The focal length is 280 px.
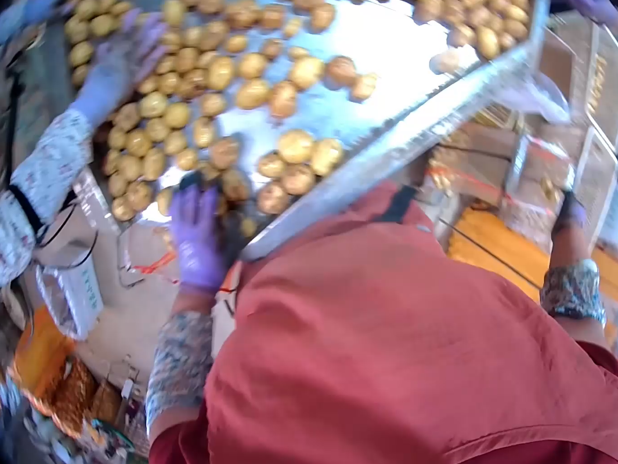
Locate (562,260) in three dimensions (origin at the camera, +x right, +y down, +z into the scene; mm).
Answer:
(360, 44, 273)

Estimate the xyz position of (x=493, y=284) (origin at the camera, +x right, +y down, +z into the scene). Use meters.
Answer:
(0.147, 0.043, 0.185)

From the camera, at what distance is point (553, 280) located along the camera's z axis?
0.884 ft

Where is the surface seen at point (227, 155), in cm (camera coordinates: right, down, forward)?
(-12.0, -10.7, 37.7)

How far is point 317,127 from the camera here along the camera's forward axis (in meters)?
0.399

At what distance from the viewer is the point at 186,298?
35.7cm

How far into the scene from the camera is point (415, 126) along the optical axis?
347 millimetres

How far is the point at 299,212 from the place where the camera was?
0.390 meters

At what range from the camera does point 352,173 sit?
14.35 inches

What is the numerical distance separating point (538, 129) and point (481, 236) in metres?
0.579

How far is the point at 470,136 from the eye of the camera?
941 millimetres

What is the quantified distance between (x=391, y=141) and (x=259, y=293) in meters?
0.258

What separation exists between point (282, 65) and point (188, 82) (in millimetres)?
143

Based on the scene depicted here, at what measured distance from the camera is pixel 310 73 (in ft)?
1.096

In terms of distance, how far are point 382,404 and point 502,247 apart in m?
1.295

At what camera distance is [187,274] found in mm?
349

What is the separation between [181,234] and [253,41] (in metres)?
0.291

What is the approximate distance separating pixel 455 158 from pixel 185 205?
1002 millimetres
